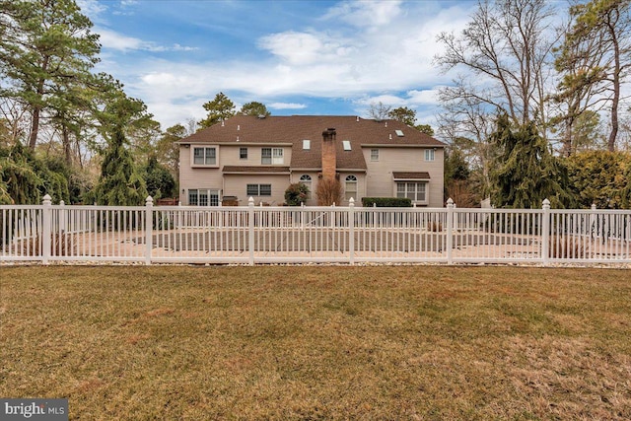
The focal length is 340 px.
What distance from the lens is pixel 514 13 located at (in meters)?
21.3

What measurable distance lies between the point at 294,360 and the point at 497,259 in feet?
20.4

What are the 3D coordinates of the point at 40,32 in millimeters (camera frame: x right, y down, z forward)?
(-12467, -8102, 15555)

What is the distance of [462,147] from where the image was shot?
107 feet

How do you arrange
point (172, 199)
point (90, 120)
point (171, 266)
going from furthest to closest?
point (172, 199) > point (90, 120) > point (171, 266)

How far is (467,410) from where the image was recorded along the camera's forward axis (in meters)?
2.52

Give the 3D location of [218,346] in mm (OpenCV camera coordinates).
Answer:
(-1004, 1407, 3543)

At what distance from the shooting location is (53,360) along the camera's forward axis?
3.21 metres

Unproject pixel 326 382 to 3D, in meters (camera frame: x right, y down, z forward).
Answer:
(0.10, 1.44, 2.88)

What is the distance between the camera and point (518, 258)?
25.4 feet

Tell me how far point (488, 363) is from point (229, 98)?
39.2 metres

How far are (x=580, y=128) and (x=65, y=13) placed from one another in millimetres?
30311

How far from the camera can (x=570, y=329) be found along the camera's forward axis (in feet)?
13.1

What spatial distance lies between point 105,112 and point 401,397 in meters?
21.2

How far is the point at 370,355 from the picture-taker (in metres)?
3.38

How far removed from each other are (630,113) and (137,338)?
2436 cm

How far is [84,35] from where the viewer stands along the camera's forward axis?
755 inches

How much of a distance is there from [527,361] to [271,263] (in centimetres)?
536

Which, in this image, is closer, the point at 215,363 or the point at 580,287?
the point at 215,363

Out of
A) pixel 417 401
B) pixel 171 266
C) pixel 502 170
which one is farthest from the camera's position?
pixel 502 170

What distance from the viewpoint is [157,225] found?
7730mm

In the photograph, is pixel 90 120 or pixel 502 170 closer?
pixel 502 170

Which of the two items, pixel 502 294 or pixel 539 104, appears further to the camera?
pixel 539 104
